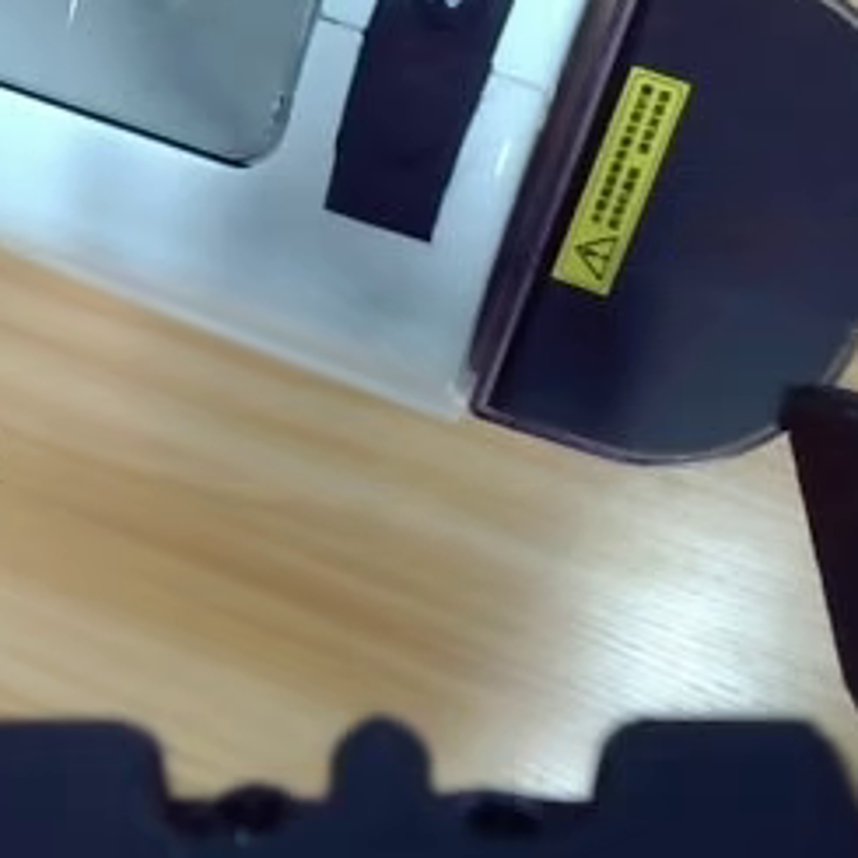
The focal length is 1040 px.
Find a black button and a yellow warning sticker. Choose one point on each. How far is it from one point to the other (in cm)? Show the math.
Black button: at (425, 68), depth ~ 16.4 cm
Yellow warning sticker: at (614, 183), depth ~ 21.5 cm
Difference across the image ~ 4.2 cm
Depth difference = 21.5 - 16.4 = 5.1 cm
Distance = sqrt(difference across the image**2 + depth difference**2) = sqrt(4.2**2 + 5.1**2) = 6.6 cm
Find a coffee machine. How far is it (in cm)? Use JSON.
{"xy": [173, 75], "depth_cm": 17.4}
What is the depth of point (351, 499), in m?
0.401
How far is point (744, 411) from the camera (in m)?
0.216
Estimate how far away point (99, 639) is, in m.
0.420
